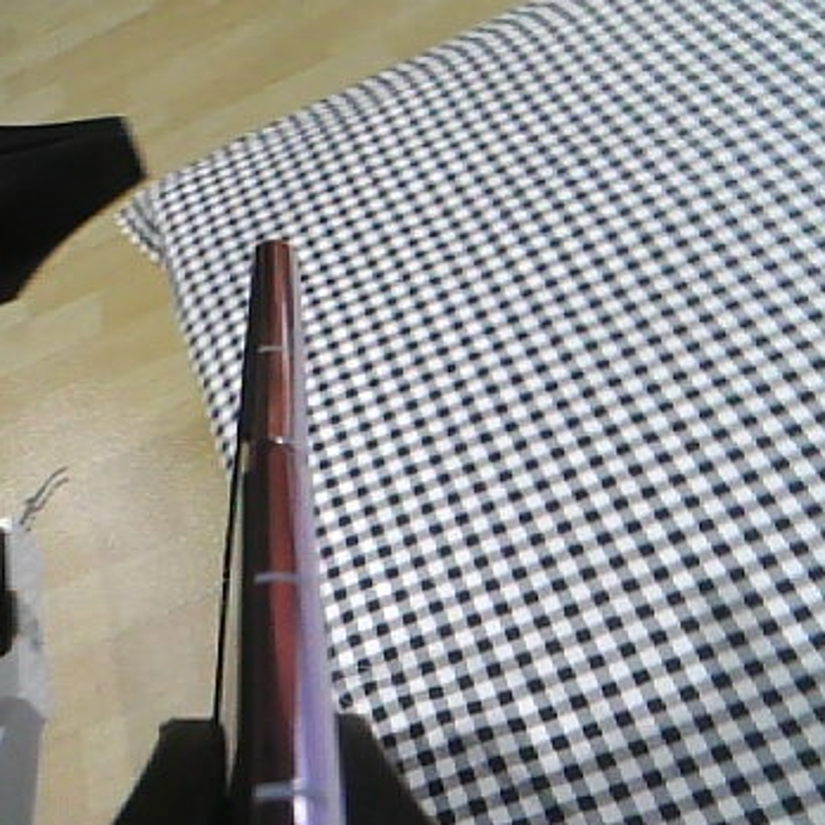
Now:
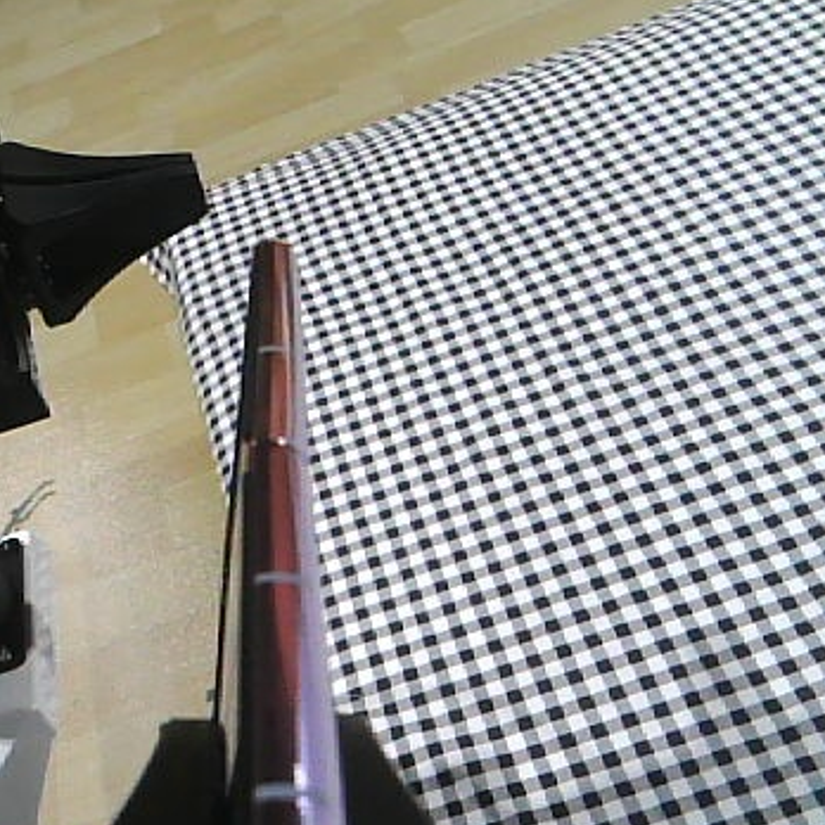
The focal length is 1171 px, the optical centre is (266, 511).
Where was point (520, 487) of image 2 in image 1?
[520, 446]
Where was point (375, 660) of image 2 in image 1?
[380, 632]
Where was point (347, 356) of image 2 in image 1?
[340, 324]
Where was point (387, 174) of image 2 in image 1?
[373, 134]
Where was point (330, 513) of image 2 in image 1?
[327, 485]
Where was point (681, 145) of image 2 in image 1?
[672, 84]
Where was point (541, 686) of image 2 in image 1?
[550, 647]
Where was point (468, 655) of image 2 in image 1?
[474, 620]
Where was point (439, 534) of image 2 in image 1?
[440, 500]
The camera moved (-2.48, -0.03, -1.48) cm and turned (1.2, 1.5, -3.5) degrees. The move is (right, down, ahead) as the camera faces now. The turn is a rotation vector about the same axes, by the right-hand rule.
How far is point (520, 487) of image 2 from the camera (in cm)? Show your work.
Same point in image 1: (520, 446)
Lens distortion: small
With the camera's turn undone = (520, 446) rotated by (-1.2, -1.5, 3.5) degrees = (491, 485)
Disparity in x = 491 - 520 = -29 px
Pixels from centre = 491 - 266 = 225 px
Depth = (focal length × move right - pixels from centre × move ahead) / disparity = (1171 × (-2.48) - 225 × (-1.48)) / (-29) = (-2904.08 - (-333)) / (-29) = -2571.08 / (-29) = 88.7 cm
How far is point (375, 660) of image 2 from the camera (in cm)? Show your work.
Same point in image 1: (380, 632)
Lens distortion: small
With the camera's turn undone = (380, 632) rotated by (-1.2, -1.5, 3.5) degrees = (341, 662)
Disparity in x = 341 - 375 = -34 px
Pixels from centre = 341 - 266 = 75 px
Depth = (focal length × move right - pixels from centre × move ahead) / disparity = (1171 × (-2.48) - 75 × (-1.48)) / (-34) = (-2904.08 - (-111)) / (-34) = -2793.08 / (-34) = 82.1 cm
